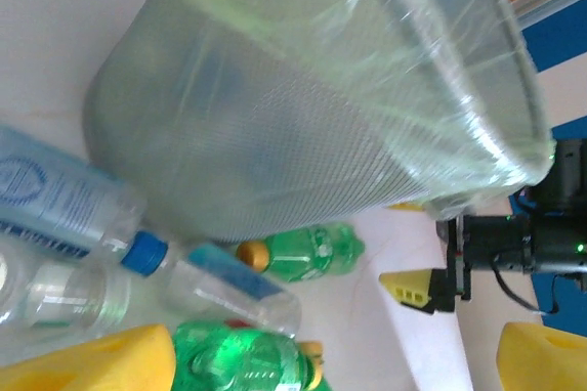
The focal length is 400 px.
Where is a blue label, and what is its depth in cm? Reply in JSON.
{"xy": [208, 257], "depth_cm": 32.5}
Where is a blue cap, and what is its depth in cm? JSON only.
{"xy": [147, 252], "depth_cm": 29.2}
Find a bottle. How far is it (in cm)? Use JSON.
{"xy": [310, 252], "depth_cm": 39.7}
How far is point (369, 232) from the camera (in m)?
0.595
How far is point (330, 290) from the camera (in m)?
0.491
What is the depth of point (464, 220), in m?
0.392
